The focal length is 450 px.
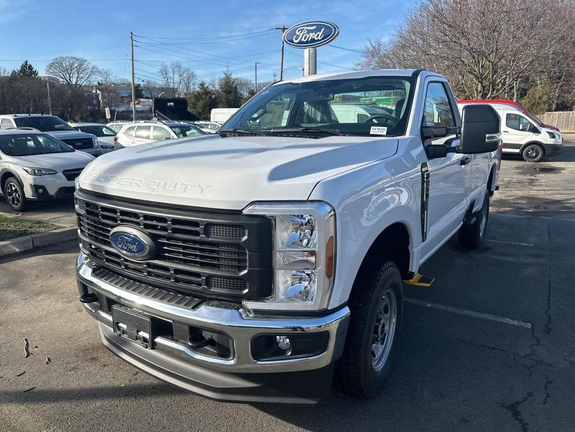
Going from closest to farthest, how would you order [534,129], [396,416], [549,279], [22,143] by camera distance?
[396,416] → [549,279] → [22,143] → [534,129]

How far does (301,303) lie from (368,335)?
610 mm

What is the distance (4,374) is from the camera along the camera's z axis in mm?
3217

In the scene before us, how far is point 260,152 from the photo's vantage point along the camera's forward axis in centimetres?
272

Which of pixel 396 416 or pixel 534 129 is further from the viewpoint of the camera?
pixel 534 129

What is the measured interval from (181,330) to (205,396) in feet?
1.21

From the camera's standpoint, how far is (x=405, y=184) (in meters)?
3.01

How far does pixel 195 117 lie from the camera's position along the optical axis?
31141 millimetres

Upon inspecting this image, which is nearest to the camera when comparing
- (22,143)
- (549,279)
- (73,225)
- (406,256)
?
(406,256)

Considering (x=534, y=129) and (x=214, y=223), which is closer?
(x=214, y=223)

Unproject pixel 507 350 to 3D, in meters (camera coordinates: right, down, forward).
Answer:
(1.72, 1.05, 3.52)

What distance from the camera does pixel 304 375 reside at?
2.29 m

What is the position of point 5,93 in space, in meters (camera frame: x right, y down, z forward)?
(-28.61, -12.41, 45.69)

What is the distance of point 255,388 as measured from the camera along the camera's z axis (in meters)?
2.30

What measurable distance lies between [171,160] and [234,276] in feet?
2.86

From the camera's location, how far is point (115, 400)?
2912 mm

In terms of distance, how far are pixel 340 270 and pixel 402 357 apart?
5.03 feet

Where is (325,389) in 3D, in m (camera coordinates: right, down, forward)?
(0.20, 0.91, 2.36)

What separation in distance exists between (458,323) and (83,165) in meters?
7.74

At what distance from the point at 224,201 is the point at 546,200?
10.0m

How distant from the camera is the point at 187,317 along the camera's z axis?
7.36 ft

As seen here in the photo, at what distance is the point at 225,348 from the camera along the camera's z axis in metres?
2.26

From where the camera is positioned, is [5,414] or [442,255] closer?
[5,414]
